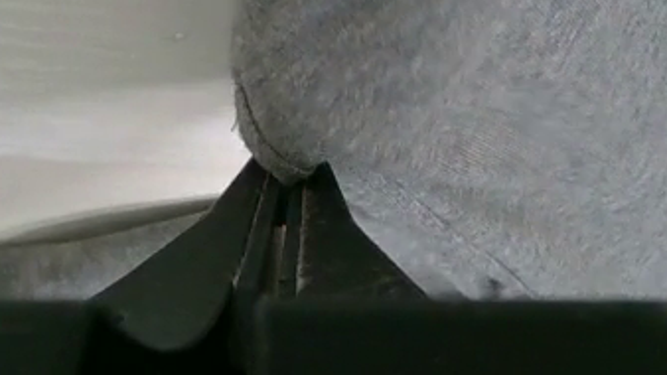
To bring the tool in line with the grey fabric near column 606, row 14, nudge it right.
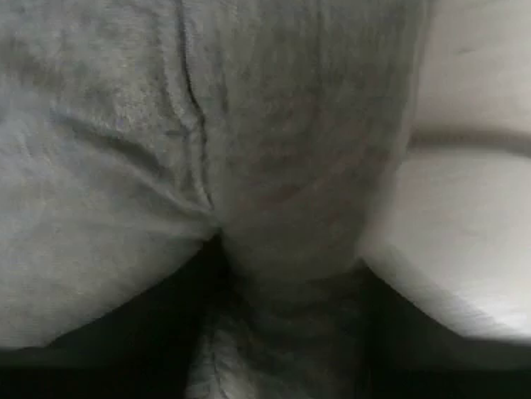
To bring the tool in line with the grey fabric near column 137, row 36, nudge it left.
